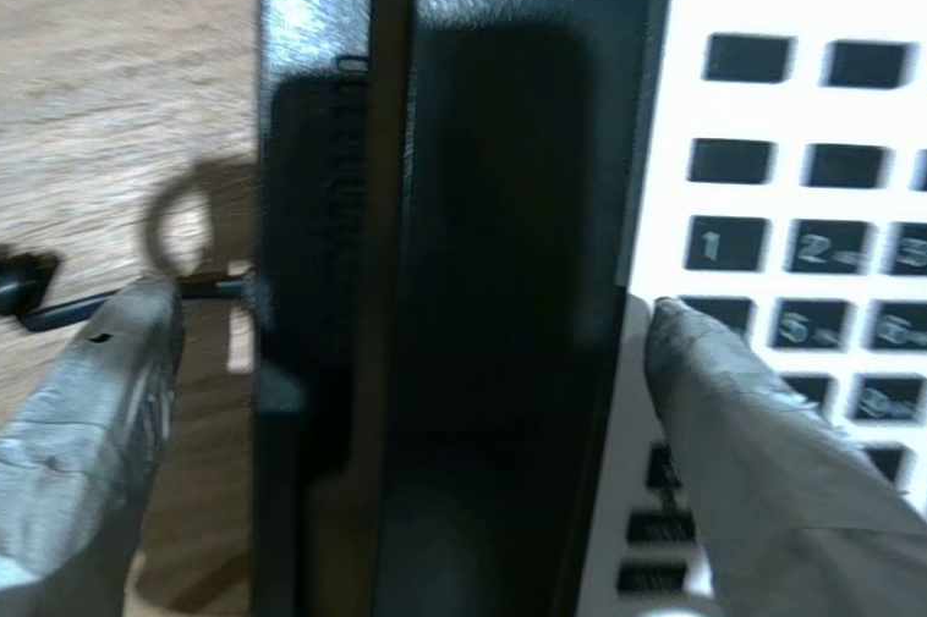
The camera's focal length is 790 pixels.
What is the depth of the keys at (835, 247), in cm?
16.5
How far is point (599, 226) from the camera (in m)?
0.119
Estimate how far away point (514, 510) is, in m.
0.130
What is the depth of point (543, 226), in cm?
11.7
